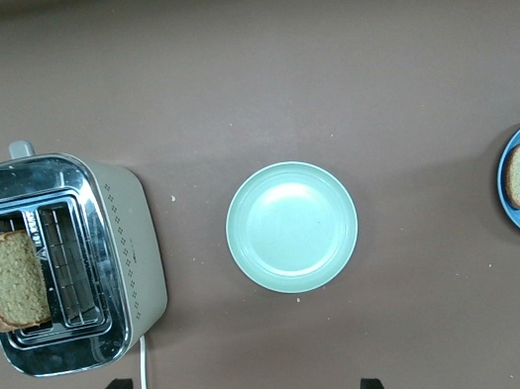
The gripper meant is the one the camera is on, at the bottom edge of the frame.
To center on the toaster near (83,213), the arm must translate left.
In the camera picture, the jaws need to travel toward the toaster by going up.
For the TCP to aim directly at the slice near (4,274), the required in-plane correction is twenty-seven centimetres to the left and one centimetre up.
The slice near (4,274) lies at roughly forty centimetres from the camera.
